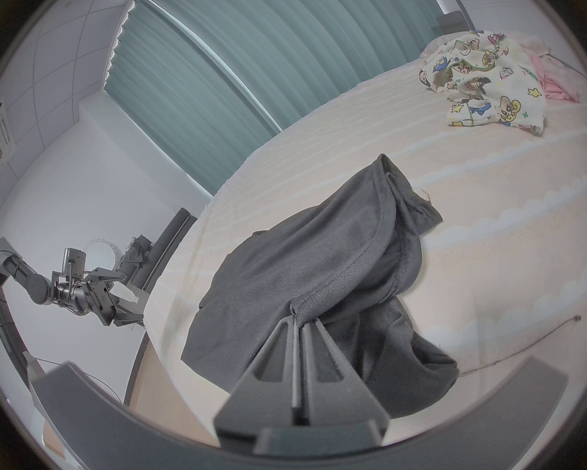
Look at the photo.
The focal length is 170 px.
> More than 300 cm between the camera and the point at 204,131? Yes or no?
No
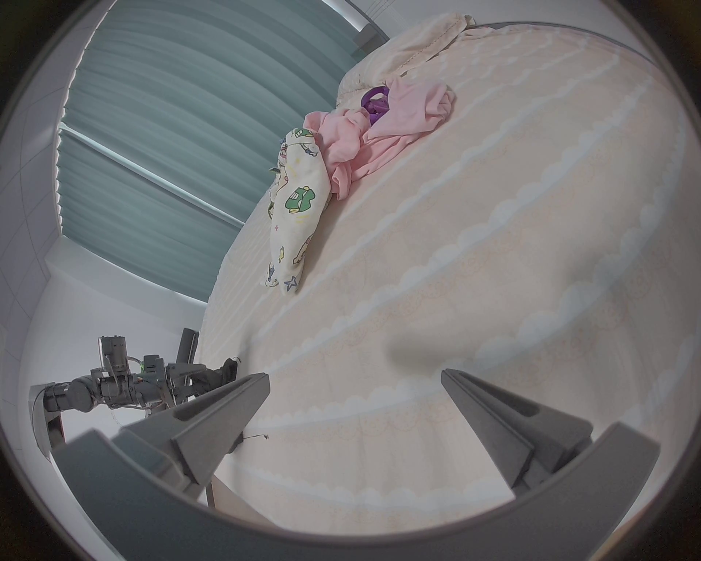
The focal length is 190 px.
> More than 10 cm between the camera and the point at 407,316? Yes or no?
Yes
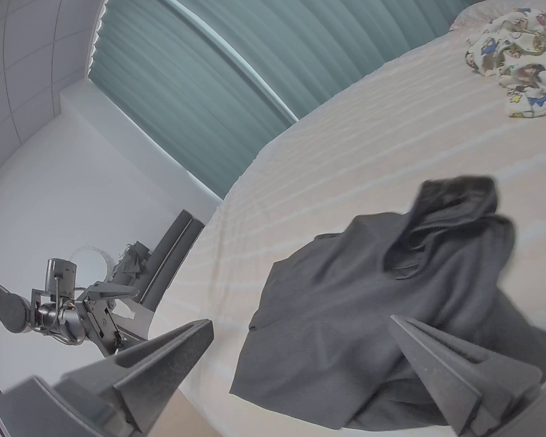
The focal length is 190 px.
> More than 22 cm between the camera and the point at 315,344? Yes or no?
No
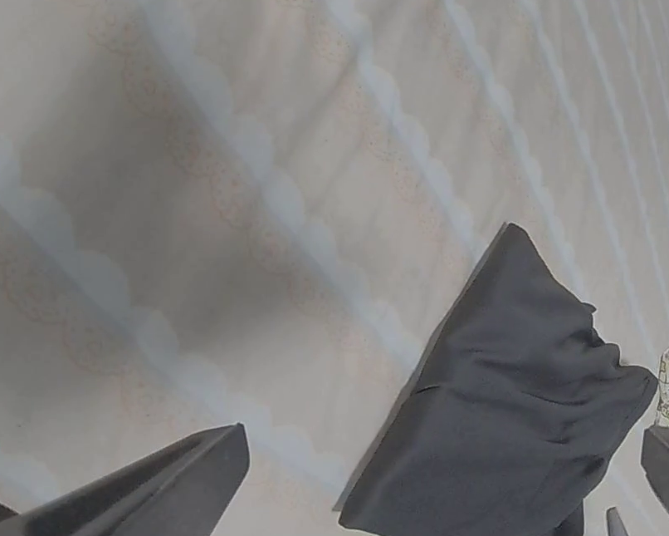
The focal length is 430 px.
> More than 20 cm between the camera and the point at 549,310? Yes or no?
Yes
